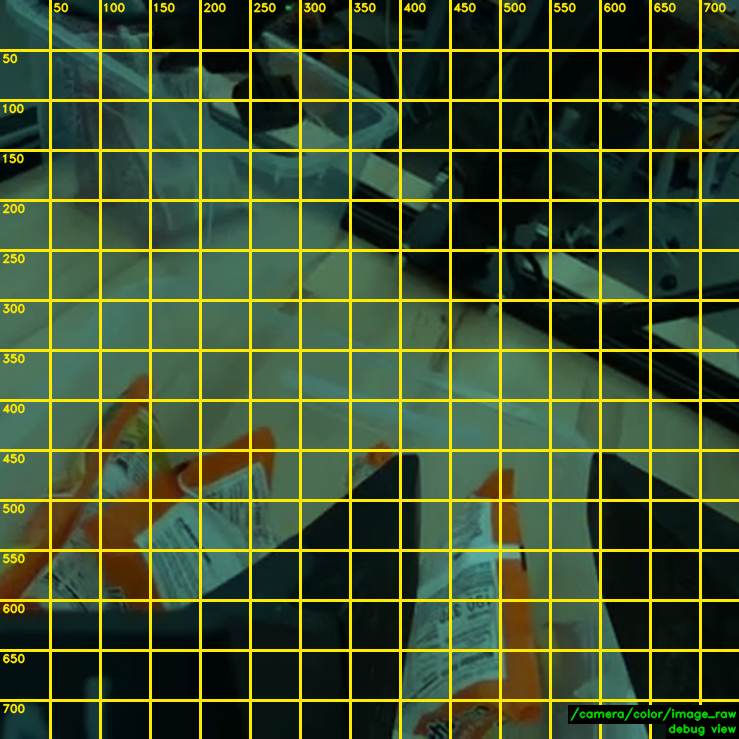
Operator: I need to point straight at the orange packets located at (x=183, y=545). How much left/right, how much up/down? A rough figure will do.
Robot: 5 in to the left, then 4 in down.
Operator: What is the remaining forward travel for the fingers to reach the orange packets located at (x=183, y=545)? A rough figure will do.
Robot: 6 in.
